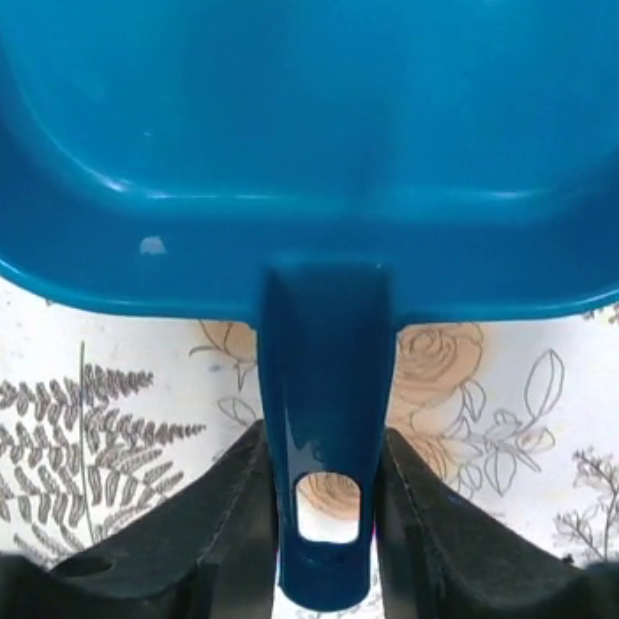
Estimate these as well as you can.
- How broad is the handle? I need it in cm. A rough figure will do.
- 2 centimetres.
- How much is the distance from the blue plastic dustpan @ (325, 138) to the handle @ (325, 332)? I need it in cm. A rough figure will do.
- 3 centimetres.
